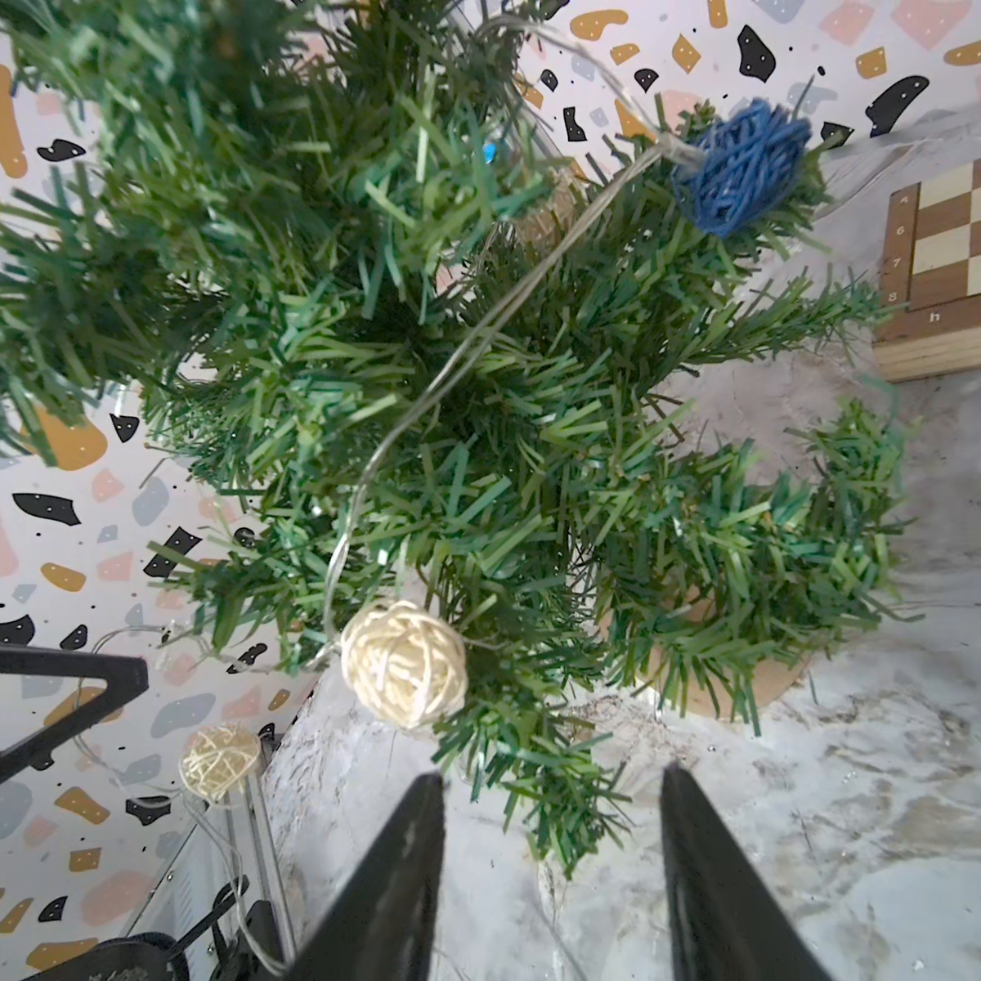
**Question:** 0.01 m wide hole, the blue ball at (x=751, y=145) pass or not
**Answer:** No

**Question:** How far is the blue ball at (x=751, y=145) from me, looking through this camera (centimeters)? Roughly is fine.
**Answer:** 13

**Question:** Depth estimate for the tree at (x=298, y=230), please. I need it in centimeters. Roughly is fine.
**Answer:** 12

